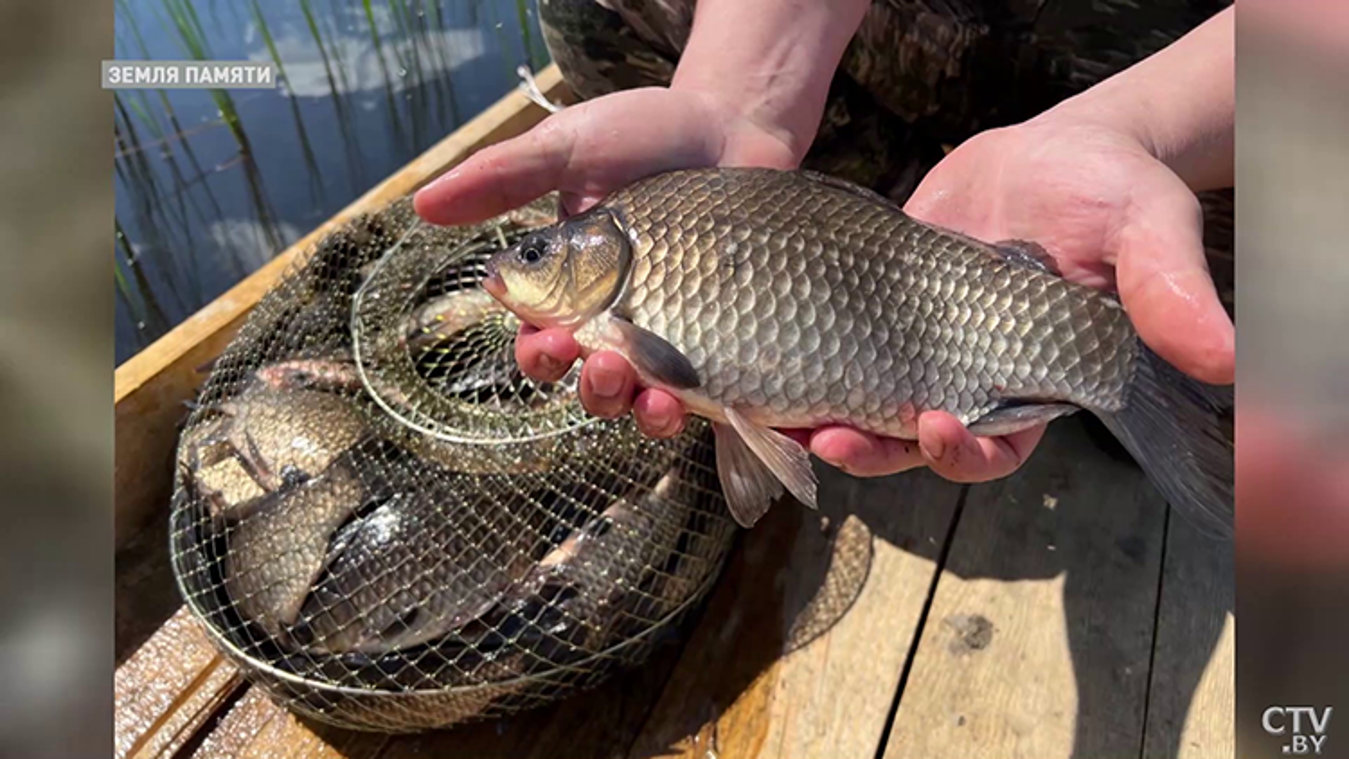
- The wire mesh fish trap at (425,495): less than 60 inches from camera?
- yes
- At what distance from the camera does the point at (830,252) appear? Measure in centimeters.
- 62.8 centimeters
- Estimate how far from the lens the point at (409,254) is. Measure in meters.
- 0.975 meters
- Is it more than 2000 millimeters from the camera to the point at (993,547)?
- no
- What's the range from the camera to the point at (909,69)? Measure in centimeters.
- 97.7 centimeters
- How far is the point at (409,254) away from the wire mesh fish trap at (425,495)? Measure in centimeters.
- 23.9 centimeters
